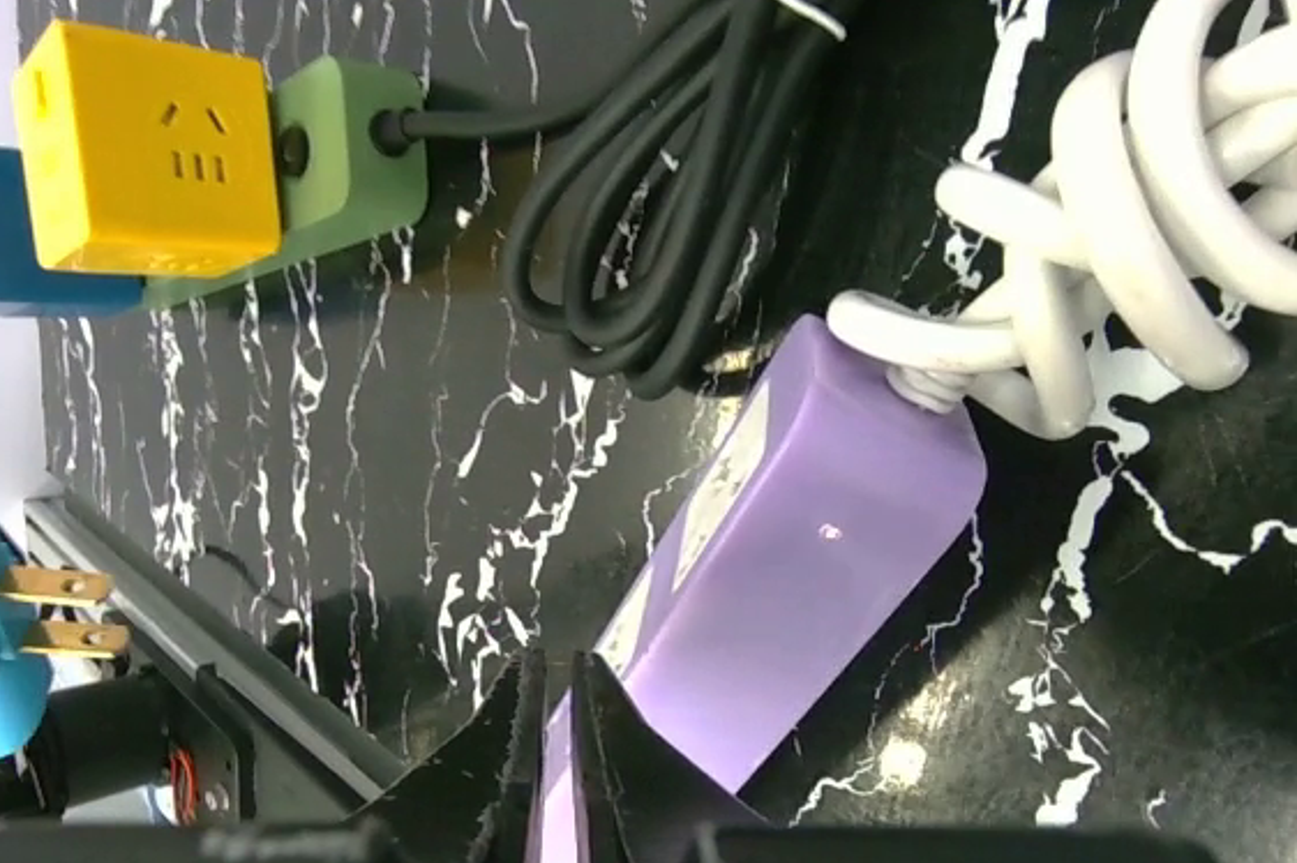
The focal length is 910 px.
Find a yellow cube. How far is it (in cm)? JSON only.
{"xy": [146, 132], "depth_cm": 26.0}
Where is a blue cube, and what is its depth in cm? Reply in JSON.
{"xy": [1, 278], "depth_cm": 35.1}
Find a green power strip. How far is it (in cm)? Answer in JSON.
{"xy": [345, 194], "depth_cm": 26.7}
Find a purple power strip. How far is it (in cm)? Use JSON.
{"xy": [838, 490], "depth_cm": 13.8}
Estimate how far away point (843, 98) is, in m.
0.181
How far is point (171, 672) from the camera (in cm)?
49.2
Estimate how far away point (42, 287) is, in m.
0.362
